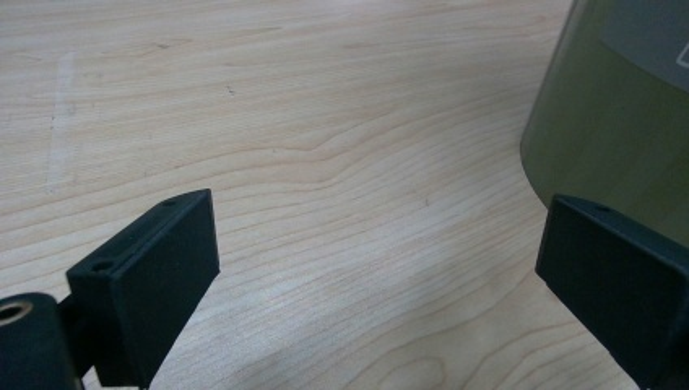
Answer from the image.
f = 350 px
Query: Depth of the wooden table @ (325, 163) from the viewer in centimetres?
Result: 18.2 cm
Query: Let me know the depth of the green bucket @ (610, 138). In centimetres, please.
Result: 11.6 cm
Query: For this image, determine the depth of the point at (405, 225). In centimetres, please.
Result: 15.6 cm
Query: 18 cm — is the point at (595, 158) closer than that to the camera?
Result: yes
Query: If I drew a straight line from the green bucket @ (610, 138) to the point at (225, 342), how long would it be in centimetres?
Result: 14.5 cm
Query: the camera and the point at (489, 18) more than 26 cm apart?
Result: yes
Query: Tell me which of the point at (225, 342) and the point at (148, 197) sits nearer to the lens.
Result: the point at (225, 342)
